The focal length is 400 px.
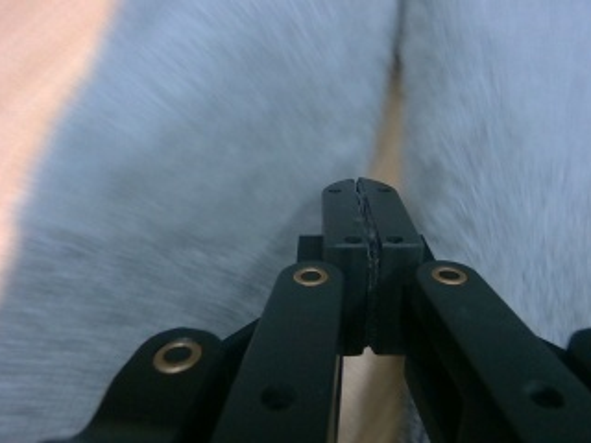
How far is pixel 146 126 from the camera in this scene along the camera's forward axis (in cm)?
13.7

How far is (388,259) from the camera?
0.269 feet

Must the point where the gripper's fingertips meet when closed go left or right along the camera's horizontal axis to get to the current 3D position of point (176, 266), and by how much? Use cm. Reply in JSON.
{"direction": "left", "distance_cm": 5.4}

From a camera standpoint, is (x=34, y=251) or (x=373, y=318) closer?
(x=373, y=318)

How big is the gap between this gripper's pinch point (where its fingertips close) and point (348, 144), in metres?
0.038

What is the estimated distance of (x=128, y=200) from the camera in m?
0.128

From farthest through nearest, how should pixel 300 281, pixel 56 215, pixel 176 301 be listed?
pixel 56 215
pixel 176 301
pixel 300 281

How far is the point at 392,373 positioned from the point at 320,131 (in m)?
0.083

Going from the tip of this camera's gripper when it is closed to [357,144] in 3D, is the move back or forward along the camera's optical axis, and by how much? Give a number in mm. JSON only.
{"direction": "forward", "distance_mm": 26}

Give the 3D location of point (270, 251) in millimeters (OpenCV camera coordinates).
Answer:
(-7, 9, 121)

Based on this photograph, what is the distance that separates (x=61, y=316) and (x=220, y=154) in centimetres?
7.0

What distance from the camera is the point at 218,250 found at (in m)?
0.122

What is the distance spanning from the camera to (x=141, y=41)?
0.490 ft

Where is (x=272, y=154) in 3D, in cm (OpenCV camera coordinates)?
(-0.7, -2.3, 13.6)

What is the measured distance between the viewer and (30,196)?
14.0 centimetres

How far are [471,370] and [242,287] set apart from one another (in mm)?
75

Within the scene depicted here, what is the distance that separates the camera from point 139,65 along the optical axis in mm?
145

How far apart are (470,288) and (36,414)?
0.125 m

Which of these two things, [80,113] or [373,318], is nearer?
[373,318]

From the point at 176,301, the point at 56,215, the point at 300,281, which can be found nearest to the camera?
the point at 300,281

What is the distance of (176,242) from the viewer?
0.404ft

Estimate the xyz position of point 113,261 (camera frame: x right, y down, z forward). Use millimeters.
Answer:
(-56, 12, 128)

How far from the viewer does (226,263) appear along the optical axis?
0.120 m

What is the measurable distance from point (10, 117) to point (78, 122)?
0.023 metres

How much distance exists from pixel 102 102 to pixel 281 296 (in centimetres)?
11.3

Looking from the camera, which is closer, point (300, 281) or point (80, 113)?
point (300, 281)

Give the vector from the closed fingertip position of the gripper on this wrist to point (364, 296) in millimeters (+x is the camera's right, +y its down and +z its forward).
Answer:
(-5, 14, -27)
